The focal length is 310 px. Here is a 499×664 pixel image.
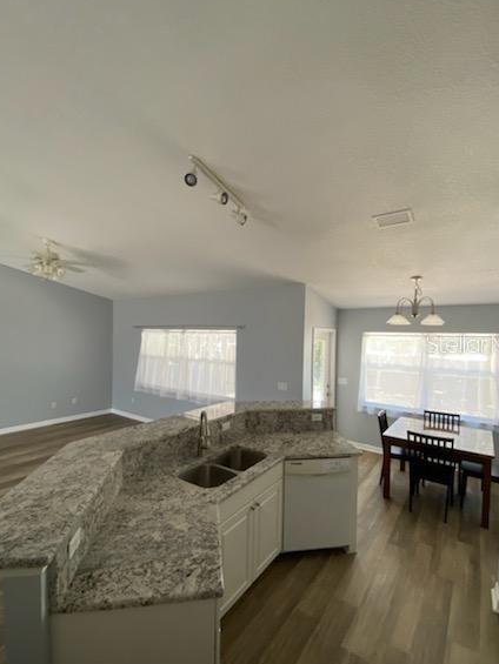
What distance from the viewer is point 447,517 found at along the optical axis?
3072mm

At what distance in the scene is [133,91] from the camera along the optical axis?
5.34 feet

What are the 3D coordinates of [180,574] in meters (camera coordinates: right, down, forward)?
(-0.24, 0.87, 1.08)

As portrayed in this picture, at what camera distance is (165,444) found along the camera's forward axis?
6.76ft

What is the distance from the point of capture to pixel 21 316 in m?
5.77

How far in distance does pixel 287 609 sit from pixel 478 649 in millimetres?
1091

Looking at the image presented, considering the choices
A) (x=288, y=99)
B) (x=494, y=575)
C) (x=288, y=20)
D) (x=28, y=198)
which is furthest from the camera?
(x=28, y=198)

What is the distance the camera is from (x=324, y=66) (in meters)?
1.34

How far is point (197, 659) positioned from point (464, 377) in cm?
462

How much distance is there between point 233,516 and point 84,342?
5.97m

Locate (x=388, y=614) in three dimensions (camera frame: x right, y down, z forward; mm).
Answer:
(897, 1818, 1915)

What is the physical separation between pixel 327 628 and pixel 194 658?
1192mm

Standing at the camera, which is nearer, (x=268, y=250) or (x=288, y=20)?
(x=288, y=20)

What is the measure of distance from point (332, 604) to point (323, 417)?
1.41 meters

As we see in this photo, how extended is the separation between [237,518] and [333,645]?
863 millimetres

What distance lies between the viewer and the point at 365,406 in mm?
5086

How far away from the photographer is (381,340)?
5.04 m

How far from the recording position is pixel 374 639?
1.73 metres

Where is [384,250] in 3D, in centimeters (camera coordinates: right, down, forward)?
(125, -75, 290)

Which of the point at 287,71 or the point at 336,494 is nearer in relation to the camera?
the point at 287,71

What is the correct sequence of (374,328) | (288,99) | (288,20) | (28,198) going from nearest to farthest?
1. (288,20)
2. (288,99)
3. (28,198)
4. (374,328)

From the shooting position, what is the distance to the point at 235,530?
186cm
